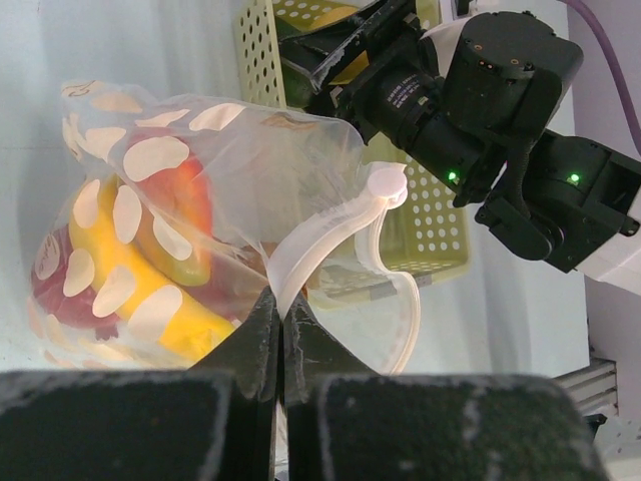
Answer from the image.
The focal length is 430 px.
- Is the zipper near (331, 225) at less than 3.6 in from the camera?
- no
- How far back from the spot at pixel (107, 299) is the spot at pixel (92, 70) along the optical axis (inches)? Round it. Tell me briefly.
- 6 in farther.
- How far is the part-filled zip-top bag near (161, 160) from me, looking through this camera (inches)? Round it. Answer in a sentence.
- It's roughly 8 in from the lens.
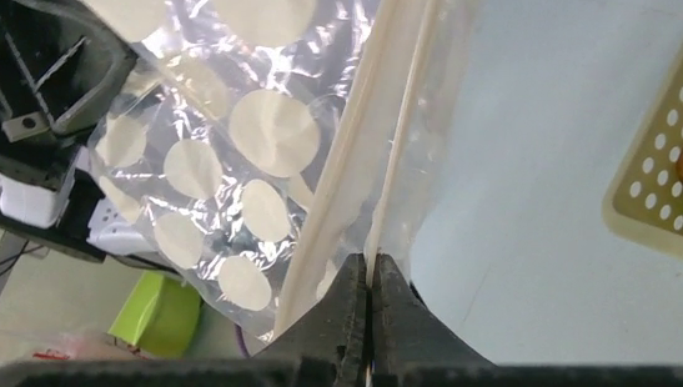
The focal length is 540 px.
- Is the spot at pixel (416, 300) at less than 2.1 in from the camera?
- no
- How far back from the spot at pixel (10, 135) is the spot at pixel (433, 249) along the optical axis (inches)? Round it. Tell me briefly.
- 9 in farther.
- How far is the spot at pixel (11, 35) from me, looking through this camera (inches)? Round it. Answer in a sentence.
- It's roughly 10 in from the lens.
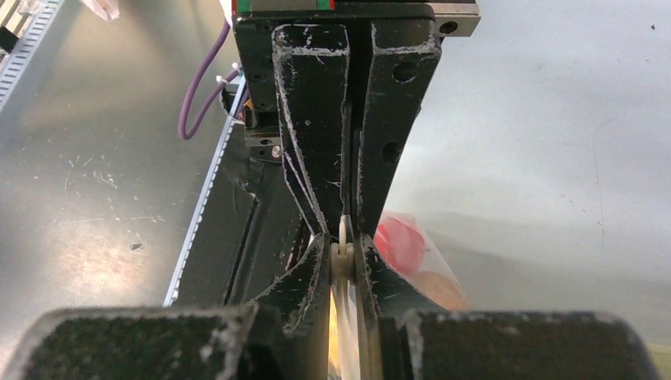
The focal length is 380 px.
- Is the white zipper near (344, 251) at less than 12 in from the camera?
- yes
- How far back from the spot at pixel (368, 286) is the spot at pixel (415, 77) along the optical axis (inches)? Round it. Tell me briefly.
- 1 in farther.
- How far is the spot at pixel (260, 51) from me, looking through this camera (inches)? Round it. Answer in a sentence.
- It's roughly 5 in from the lens.
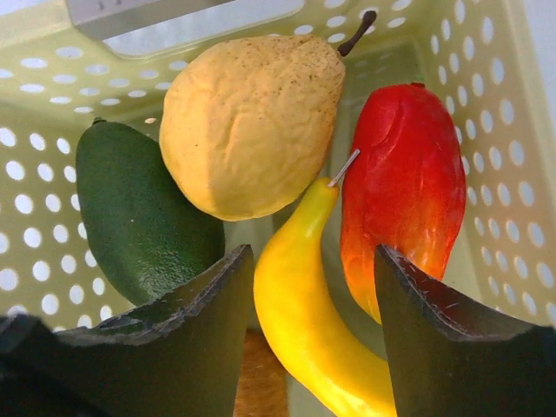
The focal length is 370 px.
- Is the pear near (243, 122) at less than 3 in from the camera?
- no
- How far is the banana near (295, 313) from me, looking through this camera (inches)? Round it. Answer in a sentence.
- It's roughly 6 in from the lens.
